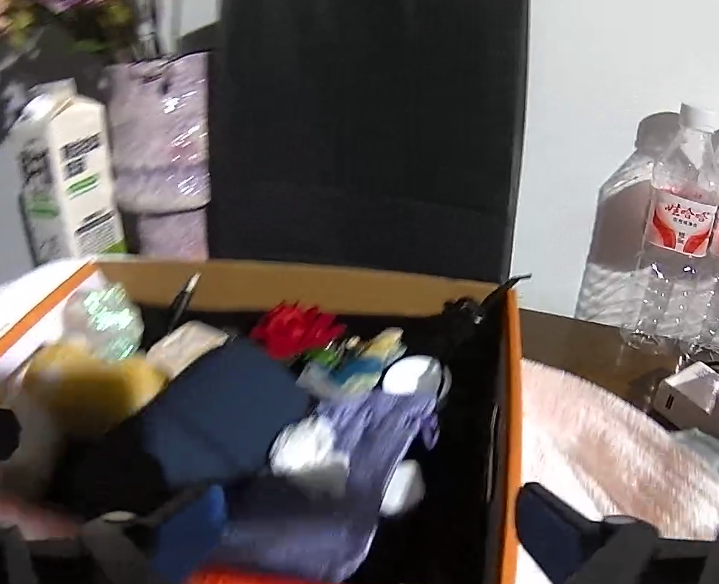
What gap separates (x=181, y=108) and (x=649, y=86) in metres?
0.402

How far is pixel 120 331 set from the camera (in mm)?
344

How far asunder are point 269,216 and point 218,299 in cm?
10.2

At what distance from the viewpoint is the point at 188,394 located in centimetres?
27.5

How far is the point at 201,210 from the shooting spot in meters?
0.511

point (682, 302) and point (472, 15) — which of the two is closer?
point (472, 15)

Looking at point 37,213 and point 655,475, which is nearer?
point 655,475

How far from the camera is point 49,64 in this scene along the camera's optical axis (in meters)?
0.619

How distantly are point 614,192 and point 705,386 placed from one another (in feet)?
0.616

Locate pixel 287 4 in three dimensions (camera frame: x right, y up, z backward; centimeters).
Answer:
(-5.7, 22.8, -39.0)

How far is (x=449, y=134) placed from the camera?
14.82 inches

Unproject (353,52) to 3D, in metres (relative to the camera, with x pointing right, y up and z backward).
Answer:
(-0.005, 0.180, -0.386)

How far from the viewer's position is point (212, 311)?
395mm

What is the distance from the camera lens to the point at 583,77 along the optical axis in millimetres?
417

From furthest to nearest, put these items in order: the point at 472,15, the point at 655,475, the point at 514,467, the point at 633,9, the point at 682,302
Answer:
the point at 682,302 → the point at 633,9 → the point at 472,15 → the point at 655,475 → the point at 514,467

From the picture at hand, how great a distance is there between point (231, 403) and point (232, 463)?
3.3 centimetres

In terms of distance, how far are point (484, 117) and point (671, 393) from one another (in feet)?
0.800

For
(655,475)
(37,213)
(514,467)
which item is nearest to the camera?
(514,467)

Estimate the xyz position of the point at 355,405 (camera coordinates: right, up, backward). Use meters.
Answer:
(-0.002, -0.062, -0.298)

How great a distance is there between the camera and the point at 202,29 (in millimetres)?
516

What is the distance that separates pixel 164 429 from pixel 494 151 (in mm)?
274

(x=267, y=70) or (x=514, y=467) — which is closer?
(x=514, y=467)

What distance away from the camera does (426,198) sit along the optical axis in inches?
15.89
